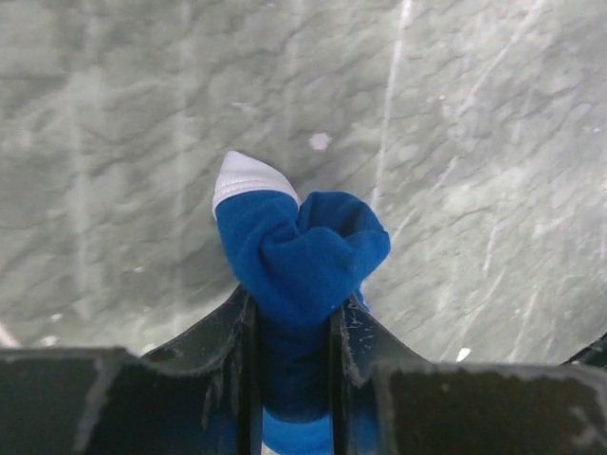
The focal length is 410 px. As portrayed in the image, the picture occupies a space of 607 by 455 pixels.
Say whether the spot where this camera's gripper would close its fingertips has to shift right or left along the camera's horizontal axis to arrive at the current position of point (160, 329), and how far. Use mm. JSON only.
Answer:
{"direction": "left", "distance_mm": 51}

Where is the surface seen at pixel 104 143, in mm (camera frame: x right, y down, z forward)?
(-57, -24, 120)

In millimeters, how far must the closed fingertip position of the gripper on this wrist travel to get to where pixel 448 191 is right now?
80

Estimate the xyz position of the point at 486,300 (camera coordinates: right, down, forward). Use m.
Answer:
(0.101, 0.040, 0.222)

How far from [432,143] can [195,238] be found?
0.332ft

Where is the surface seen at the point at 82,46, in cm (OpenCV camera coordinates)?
(-5.8, -4.8, 11.0)

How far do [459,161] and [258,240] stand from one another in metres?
0.110

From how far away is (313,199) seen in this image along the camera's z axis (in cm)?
12.9

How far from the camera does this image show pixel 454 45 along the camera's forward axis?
0.154 metres

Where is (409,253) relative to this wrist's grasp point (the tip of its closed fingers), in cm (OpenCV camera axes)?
(4.9, -0.6, 3.6)

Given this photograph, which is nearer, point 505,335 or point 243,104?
point 243,104

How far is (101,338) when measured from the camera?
142 mm

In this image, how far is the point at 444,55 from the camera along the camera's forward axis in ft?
0.505

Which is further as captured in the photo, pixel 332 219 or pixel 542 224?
pixel 542 224

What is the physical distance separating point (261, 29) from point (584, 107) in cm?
16.8

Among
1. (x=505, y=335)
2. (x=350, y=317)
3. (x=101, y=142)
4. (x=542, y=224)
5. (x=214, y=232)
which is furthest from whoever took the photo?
(x=505, y=335)

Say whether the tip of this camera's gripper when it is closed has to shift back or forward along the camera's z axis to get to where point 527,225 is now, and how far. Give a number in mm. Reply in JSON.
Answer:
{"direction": "forward", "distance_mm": 63}

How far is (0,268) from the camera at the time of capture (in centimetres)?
12.2

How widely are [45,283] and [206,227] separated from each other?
0.051 meters

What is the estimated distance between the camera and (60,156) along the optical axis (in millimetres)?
117

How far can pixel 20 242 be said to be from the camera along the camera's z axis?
0.121 m

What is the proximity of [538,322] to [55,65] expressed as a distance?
11.01 inches

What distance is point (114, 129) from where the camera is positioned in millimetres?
120

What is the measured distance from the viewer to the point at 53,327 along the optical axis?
134 mm

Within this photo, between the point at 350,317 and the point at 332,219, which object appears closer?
the point at 350,317

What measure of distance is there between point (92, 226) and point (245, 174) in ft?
0.162

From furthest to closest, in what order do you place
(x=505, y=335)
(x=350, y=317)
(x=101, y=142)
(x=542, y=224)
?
(x=505, y=335), (x=542, y=224), (x=101, y=142), (x=350, y=317)
